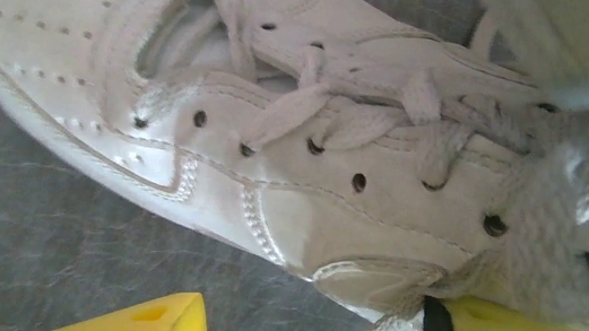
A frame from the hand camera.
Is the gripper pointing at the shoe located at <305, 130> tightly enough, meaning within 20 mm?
Nope
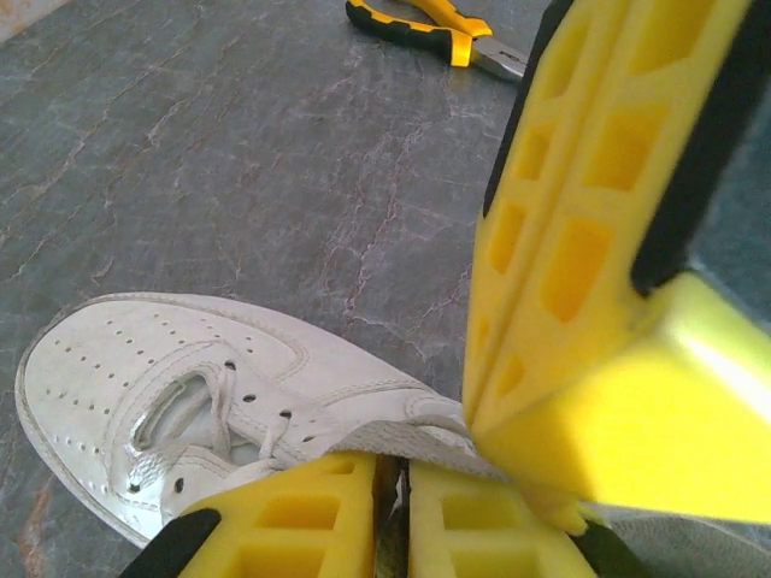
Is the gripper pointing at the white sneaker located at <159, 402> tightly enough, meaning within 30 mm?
Nope
